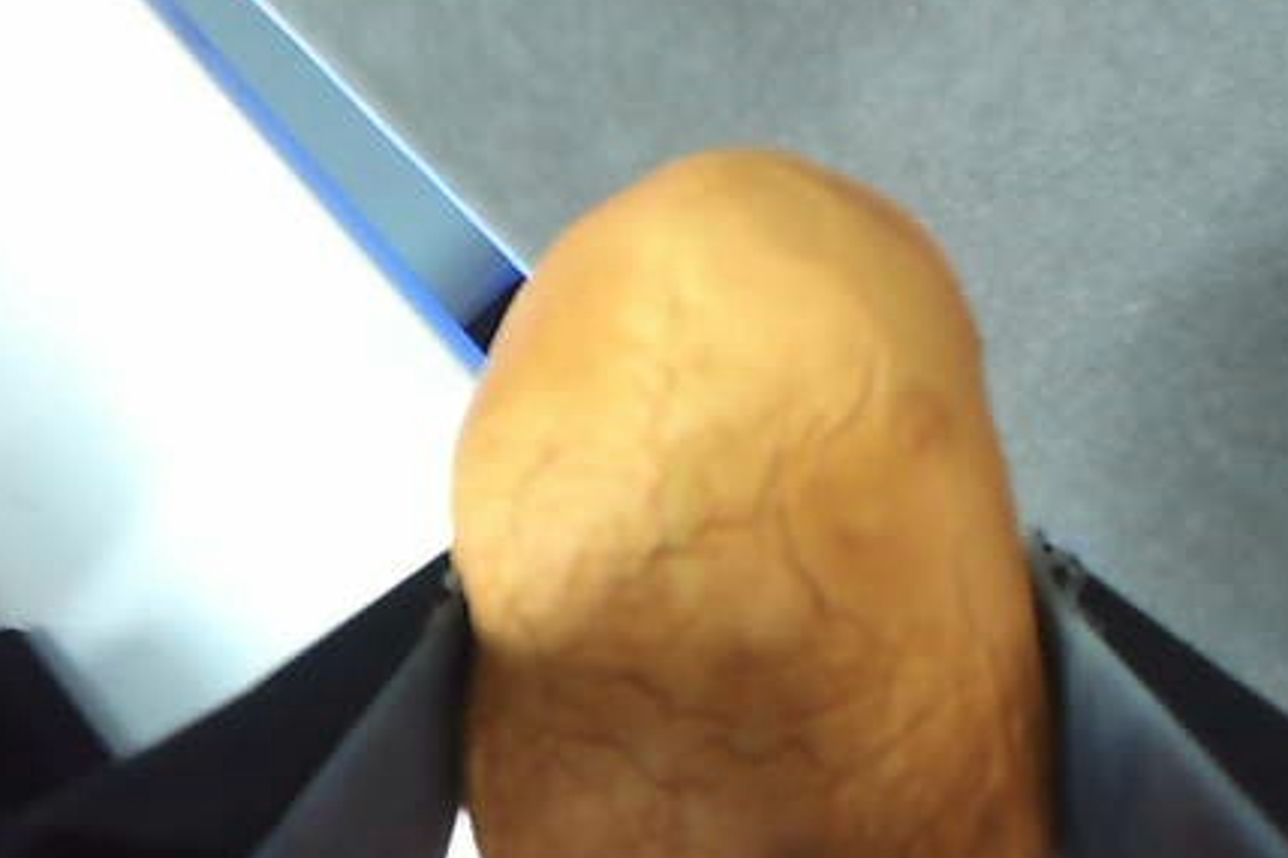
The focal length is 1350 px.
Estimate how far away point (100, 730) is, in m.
0.34
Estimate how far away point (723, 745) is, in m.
0.10
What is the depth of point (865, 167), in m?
0.32
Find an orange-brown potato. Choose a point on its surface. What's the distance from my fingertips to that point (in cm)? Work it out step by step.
Where the fingertips would meet: pixel (775, 576), depth ≈ 13.4 cm
Orange-brown potato: pixel (762, 702), depth ≈ 10.1 cm
Ahead = object depth - fingertip depth = 10.1 - 13.4 = -3.3 cm
Right of the fingertips ≈ -0.1 cm
Down from the fingertips ≈ 0.3 cm
Straight-line distance = √(ahead² + right² + down²) = √((-3.3)² + (-0.1)² + 0.3²) = 3.3 cm
